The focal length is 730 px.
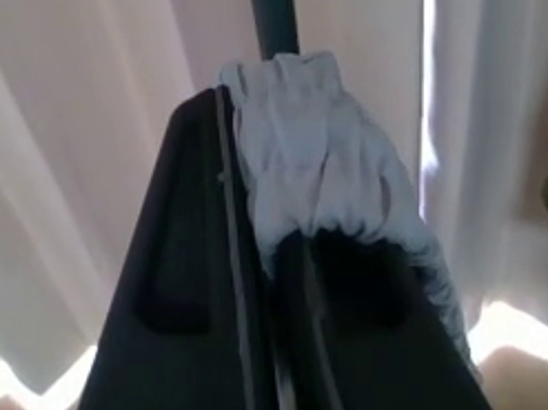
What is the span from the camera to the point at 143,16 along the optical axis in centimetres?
55.7

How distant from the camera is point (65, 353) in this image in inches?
41.04

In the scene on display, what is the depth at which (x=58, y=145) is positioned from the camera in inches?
26.80

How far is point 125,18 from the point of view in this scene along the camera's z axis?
0.56 metres

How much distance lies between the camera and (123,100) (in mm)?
630

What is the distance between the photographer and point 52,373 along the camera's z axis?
1093 millimetres

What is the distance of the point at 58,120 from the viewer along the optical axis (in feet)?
2.15

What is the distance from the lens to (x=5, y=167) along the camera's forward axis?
2.280 ft

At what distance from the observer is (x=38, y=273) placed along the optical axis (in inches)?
33.77
